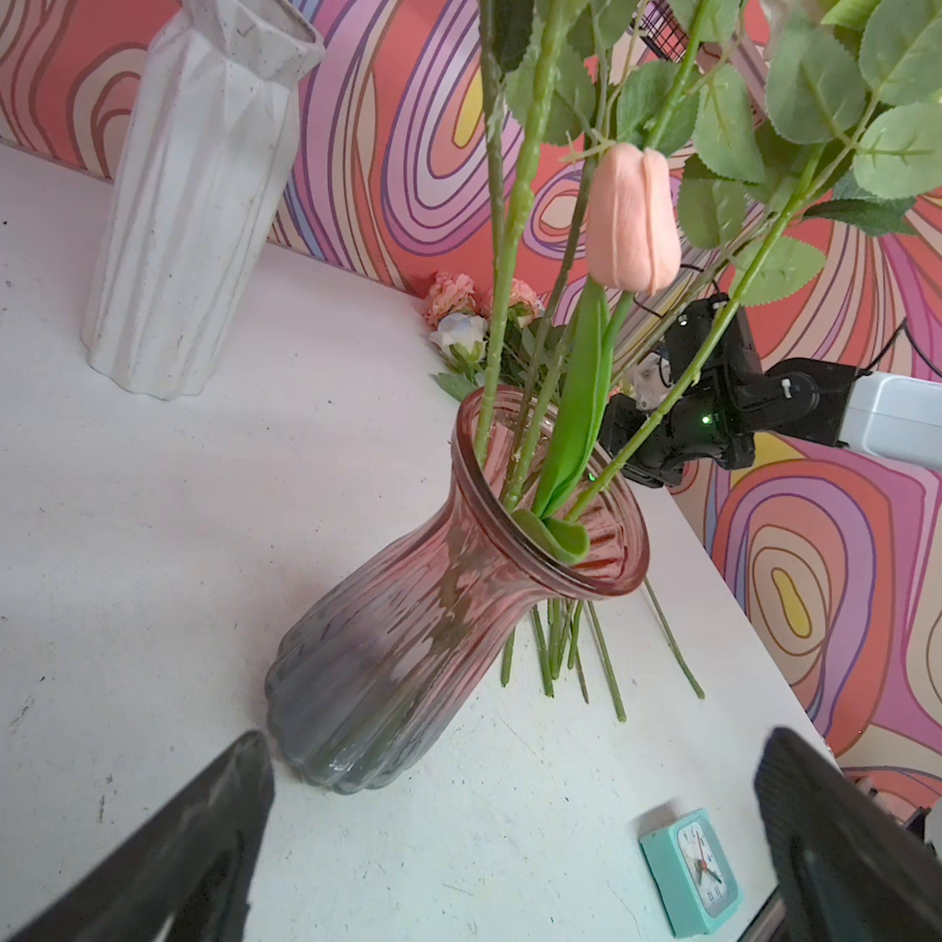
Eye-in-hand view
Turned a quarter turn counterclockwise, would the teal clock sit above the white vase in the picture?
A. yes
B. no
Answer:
A
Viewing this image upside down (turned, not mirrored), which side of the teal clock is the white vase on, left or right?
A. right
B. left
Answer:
A
